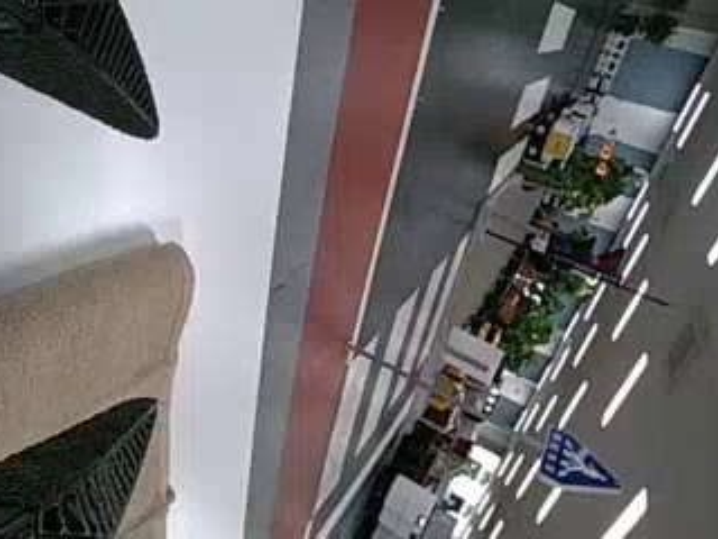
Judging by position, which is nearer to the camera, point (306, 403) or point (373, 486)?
point (306, 403)

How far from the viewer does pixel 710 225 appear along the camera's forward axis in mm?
6240

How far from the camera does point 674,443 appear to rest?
439.0 cm

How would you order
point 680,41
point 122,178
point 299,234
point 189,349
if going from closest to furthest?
point 122,178
point 189,349
point 299,234
point 680,41

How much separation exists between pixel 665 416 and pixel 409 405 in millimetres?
4099

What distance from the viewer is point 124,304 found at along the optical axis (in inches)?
13.20

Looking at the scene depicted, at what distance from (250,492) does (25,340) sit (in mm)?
3219

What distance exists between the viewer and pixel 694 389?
175.96 inches

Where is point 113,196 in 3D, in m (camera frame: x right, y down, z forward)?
(-0.173, -0.051, 0.339)

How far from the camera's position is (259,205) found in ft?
1.580

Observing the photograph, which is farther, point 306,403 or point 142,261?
point 306,403

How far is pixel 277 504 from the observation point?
384.3 cm

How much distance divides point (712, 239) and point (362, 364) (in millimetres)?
4649

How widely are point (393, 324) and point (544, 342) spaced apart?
291.92 inches

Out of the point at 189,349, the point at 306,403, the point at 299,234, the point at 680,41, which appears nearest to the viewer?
the point at 189,349

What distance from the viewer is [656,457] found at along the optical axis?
4.651 metres

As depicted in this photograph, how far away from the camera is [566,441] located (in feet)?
10.684

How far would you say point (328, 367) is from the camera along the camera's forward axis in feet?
11.768

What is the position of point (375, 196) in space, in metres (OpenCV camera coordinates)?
(0.104, -0.458, 3.049)

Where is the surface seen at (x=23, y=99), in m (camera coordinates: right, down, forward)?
(-0.184, -0.093, 0.262)

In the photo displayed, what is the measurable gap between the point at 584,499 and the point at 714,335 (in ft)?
9.271

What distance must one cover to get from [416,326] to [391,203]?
282.2 cm
